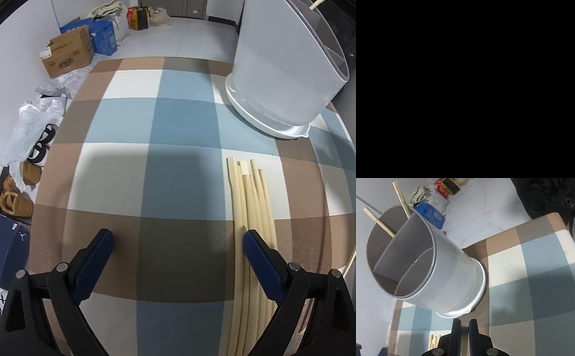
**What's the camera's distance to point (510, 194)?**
Roughly 104.2 centimetres.

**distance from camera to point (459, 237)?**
Estimated at 113.0 centimetres.

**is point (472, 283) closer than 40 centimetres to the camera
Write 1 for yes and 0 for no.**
1

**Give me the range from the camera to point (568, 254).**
About 16.6 centimetres from the camera.

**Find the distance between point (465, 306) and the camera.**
Roughly 21.0 centimetres.

